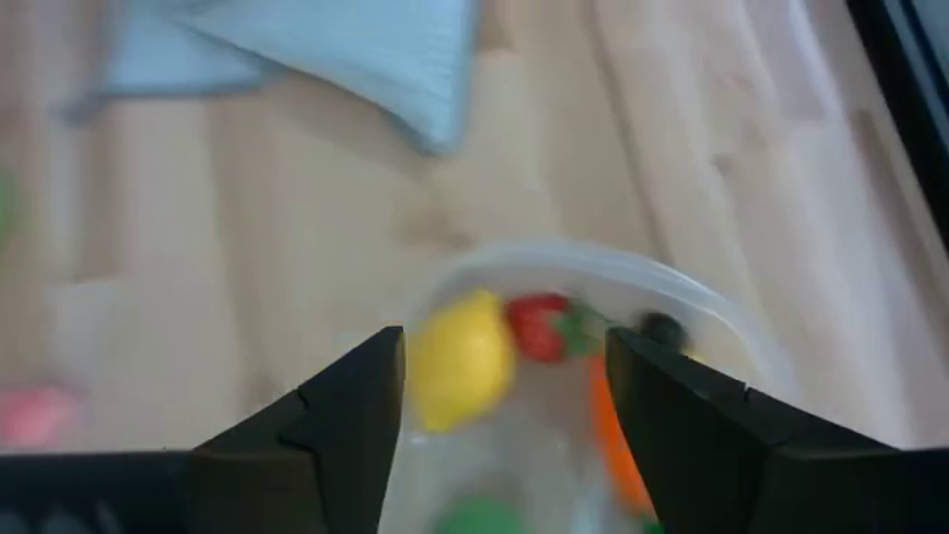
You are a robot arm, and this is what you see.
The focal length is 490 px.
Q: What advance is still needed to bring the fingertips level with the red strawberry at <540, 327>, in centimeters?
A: 8.8 centimeters
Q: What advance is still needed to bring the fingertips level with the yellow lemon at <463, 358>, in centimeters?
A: 7.2 centimeters
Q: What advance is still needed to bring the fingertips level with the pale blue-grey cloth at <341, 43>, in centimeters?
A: 16.9 centimeters
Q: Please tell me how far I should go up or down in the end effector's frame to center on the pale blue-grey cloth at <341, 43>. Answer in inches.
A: 3.0 inches up
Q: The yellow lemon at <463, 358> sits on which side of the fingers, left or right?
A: left
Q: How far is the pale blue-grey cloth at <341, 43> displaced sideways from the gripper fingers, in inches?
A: 3.0 inches left
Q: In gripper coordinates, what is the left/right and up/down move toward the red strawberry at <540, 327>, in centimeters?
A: 1.9 centimeters right / 4.1 centimeters down
